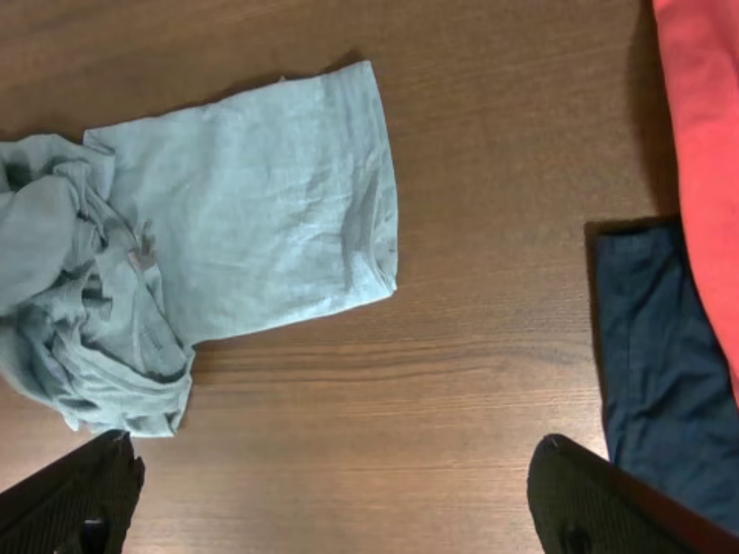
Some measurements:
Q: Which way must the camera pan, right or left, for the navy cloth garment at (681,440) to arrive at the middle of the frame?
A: Right
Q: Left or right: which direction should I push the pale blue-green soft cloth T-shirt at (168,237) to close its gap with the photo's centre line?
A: Right
